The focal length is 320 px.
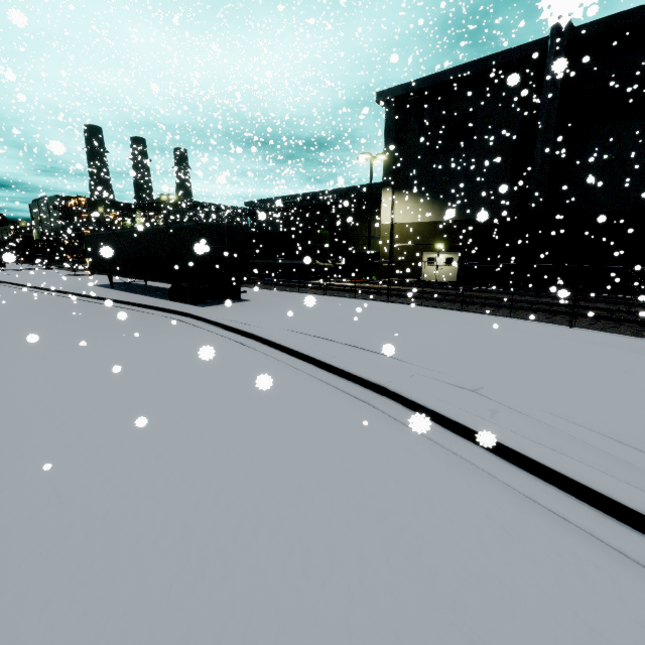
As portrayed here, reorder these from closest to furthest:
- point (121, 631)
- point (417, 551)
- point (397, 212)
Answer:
point (121, 631)
point (417, 551)
point (397, 212)

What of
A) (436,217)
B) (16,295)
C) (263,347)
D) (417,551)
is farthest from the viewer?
(436,217)

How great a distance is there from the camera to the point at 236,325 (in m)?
10.7

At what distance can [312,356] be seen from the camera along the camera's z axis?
753 centimetres

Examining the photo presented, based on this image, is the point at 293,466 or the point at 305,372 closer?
the point at 293,466

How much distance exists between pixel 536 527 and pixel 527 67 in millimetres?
28837

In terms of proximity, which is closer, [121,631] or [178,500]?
[121,631]

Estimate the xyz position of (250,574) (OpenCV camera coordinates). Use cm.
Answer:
(-60, 211, 269)

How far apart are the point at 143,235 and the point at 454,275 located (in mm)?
22906

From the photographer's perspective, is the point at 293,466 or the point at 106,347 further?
the point at 106,347

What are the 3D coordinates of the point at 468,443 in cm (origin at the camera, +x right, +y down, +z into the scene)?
(200, 167, 443)

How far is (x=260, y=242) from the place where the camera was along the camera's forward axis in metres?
29.2

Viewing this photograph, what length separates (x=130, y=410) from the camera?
552 centimetres

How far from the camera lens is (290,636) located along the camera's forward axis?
228cm

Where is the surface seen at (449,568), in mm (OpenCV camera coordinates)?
(1086, 2100, 2748)

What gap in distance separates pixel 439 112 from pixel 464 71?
2896mm

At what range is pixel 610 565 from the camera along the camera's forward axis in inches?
109

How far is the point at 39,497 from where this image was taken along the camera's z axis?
3.56 metres

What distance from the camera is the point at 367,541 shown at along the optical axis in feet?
9.88

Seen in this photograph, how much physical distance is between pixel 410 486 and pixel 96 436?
14.6 feet

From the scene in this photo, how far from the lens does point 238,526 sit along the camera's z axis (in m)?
3.19

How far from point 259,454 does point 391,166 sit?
1152 inches

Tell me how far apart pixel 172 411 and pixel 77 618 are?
3256 millimetres
